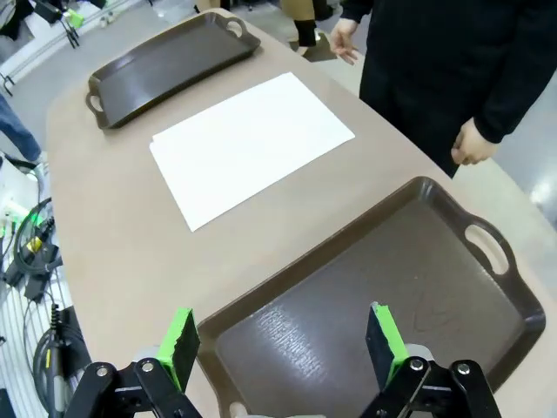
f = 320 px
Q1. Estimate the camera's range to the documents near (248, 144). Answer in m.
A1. About 0.509 meters.

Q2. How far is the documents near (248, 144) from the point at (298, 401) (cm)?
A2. About 39.0 centimeters.

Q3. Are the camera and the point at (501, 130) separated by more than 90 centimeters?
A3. Nope.

